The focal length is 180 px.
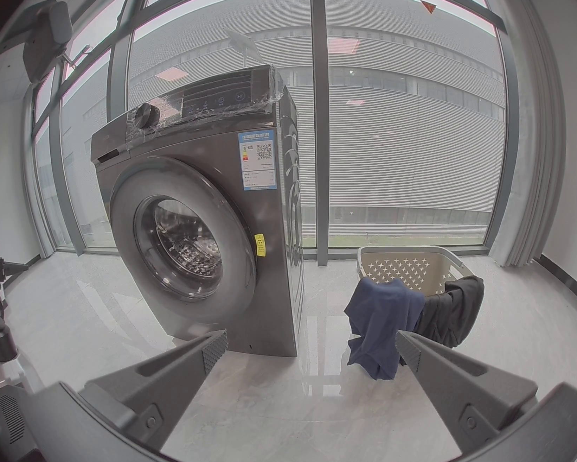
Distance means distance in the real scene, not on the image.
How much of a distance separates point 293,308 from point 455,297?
45.8 centimetres

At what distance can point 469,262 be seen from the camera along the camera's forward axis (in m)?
0.961

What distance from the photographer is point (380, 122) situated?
91.0cm

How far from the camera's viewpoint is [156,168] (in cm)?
33.6

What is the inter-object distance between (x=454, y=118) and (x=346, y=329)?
143.9cm

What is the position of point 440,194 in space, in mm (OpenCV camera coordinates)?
(1040, -267, 1006)

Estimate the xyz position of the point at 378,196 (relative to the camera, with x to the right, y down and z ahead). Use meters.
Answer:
(0.572, -0.225, 1.082)

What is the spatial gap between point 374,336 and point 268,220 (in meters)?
0.383

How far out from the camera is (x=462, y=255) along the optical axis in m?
1.051

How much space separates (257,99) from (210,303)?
50.7 cm

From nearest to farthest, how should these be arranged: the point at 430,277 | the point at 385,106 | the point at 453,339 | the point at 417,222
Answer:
the point at 453,339 → the point at 430,277 → the point at 385,106 → the point at 417,222

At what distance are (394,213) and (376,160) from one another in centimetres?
37.5

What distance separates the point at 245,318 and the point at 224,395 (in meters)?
0.298

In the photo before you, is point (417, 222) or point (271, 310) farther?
point (417, 222)

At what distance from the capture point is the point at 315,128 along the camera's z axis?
0.862 metres

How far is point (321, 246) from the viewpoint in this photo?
108.7 cm

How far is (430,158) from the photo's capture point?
0.934m

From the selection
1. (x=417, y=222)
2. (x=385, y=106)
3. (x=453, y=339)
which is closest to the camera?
(x=453, y=339)

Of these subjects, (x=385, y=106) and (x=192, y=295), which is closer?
(x=192, y=295)

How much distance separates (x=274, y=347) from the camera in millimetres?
560

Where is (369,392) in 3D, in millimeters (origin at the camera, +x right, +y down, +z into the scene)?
(250, 518, 422)

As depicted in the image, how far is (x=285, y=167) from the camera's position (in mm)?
368

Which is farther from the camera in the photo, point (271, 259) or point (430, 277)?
point (430, 277)
